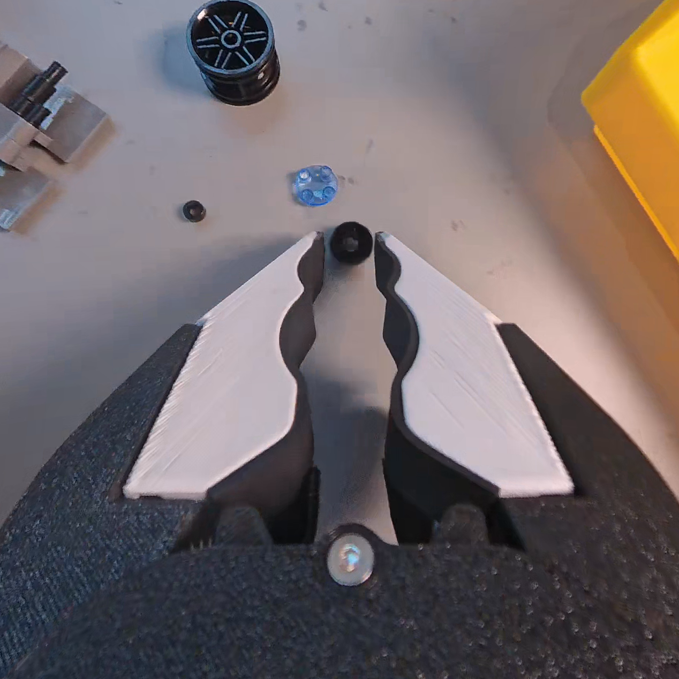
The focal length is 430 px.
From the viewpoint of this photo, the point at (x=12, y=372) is 15.8 centimetres away.
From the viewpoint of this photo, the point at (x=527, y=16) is 15.9 centimetres away.
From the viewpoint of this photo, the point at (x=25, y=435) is 15.8 centimetres away.
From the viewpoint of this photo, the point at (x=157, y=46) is 15.9 centimetres away.
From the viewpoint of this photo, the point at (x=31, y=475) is 15.8 centimetres away.
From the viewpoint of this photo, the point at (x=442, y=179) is 15.9 centimetres away.
